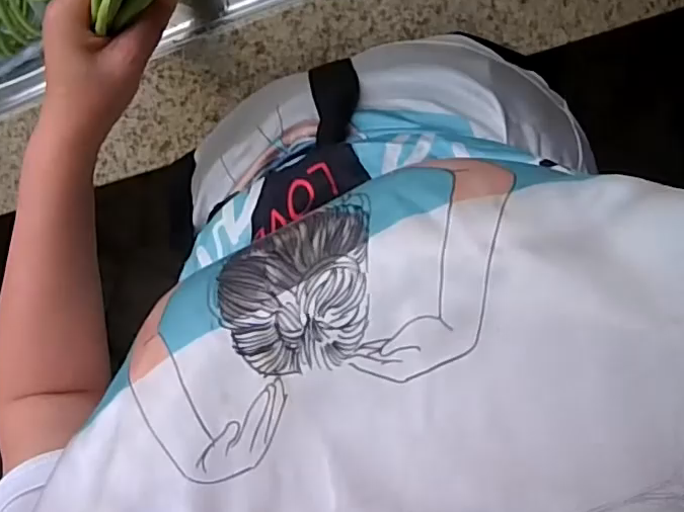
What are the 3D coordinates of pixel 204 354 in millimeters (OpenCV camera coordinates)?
(-50, 37, 227)

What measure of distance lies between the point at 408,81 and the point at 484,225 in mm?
198

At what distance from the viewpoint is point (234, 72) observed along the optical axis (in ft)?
1.650

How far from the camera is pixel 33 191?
353 mm

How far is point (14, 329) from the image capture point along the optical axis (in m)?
0.365

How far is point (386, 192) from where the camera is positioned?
9.38 inches

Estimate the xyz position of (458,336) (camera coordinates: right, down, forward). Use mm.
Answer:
(40, 28, 210)

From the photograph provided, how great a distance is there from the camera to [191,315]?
0.240 m

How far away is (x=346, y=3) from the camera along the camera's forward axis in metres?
0.465

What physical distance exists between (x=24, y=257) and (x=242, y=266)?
195 millimetres

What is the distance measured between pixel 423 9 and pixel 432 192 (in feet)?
0.951

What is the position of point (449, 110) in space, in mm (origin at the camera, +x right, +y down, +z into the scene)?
(67, -87, 373)

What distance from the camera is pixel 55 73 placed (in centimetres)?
32.4

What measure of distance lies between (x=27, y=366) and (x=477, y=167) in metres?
0.300

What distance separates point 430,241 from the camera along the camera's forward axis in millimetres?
214

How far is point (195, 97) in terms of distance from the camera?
520 millimetres
